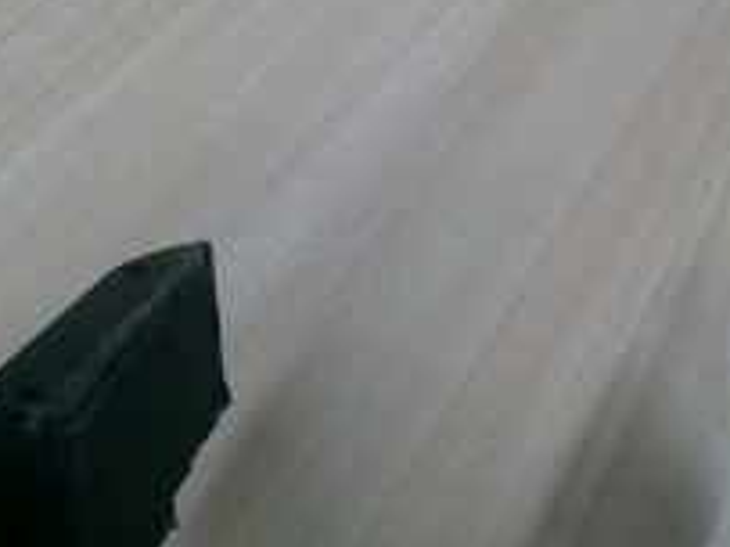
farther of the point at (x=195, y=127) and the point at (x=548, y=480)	the point at (x=195, y=127)
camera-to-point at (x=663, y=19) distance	14.9 cm
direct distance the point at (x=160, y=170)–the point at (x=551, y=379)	7.2 cm
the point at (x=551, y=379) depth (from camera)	11.8 cm
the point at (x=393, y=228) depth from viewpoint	12.9 cm
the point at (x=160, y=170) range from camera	13.3 cm
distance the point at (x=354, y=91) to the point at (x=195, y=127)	2.8 cm
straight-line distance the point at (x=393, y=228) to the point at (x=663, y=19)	7.3 cm
